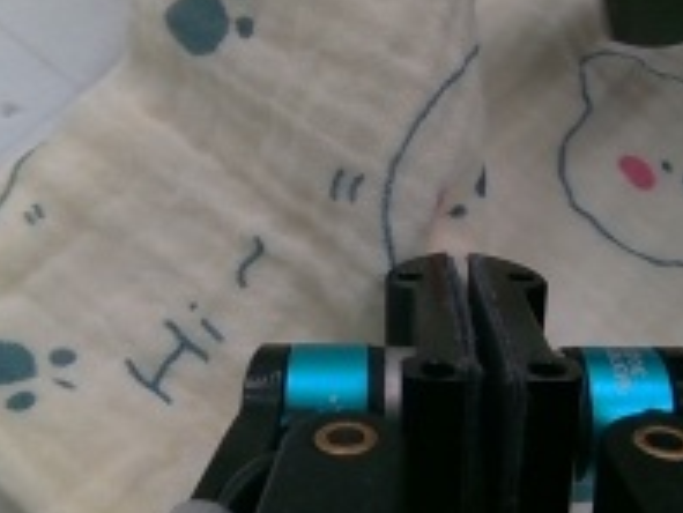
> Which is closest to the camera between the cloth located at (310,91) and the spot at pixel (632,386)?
The spot at pixel (632,386)
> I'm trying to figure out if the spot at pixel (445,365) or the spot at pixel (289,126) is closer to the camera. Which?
The spot at pixel (445,365)
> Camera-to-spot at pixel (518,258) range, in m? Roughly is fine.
0.13 meters
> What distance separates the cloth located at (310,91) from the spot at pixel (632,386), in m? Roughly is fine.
0.06 meters
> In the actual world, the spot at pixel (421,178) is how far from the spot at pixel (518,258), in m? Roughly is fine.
0.04 meters
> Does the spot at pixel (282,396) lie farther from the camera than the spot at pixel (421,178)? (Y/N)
N
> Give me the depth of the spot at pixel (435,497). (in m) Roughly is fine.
0.07 meters
